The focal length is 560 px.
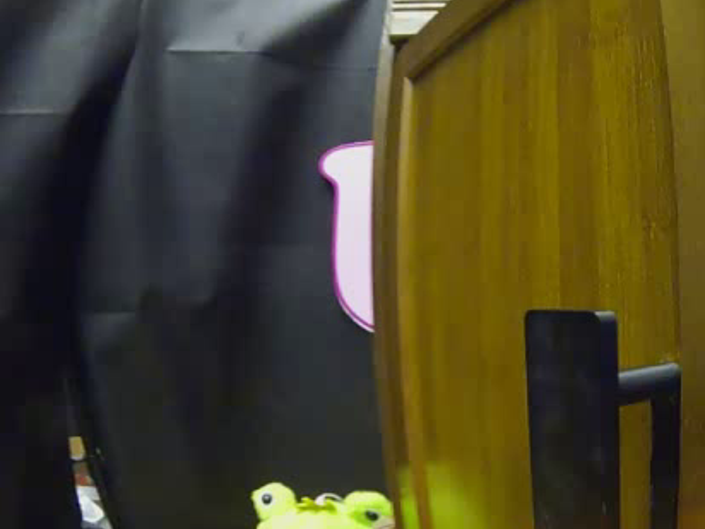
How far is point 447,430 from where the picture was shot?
28.4cm

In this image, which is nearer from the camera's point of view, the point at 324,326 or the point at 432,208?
the point at 432,208

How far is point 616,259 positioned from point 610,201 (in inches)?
0.84

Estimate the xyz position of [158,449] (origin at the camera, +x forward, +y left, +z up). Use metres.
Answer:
(0.641, 0.269, -0.249)

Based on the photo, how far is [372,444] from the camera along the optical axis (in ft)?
2.42

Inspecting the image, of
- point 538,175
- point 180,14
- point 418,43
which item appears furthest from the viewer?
point 180,14

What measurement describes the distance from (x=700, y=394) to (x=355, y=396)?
0.66 meters

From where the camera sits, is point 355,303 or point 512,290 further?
point 355,303

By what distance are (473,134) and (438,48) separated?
8.0 centimetres

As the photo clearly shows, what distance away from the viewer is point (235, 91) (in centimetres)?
70.5

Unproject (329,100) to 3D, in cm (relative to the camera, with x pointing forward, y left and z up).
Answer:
(74.9, 4.6, 25.8)

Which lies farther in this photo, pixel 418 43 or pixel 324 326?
pixel 324 326

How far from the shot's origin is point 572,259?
6.83 inches

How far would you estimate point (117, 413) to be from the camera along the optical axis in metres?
0.61

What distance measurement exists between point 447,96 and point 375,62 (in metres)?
0.52

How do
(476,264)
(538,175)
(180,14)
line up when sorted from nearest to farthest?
(538,175) → (476,264) → (180,14)

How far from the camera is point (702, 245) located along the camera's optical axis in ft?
0.35

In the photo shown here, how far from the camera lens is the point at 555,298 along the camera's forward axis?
0.18 m

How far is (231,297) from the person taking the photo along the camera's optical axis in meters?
0.71

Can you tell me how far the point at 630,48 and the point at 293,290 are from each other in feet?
2.06

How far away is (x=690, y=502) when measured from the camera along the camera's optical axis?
0.10 meters

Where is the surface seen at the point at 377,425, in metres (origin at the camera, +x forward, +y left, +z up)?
(0.737, -0.024, -0.250)

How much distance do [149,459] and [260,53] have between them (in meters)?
0.61
